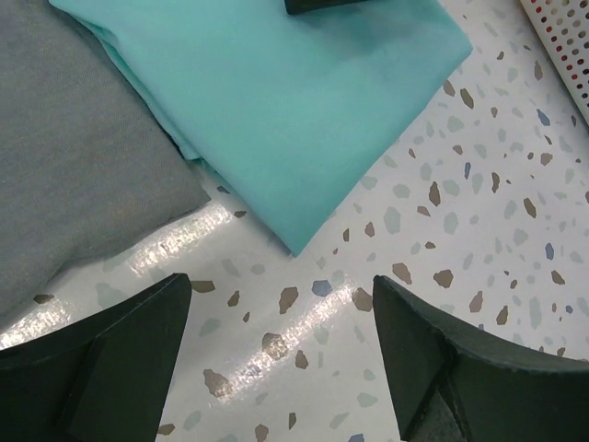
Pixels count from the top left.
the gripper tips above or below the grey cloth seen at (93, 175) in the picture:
below
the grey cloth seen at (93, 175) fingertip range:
4.7 inches
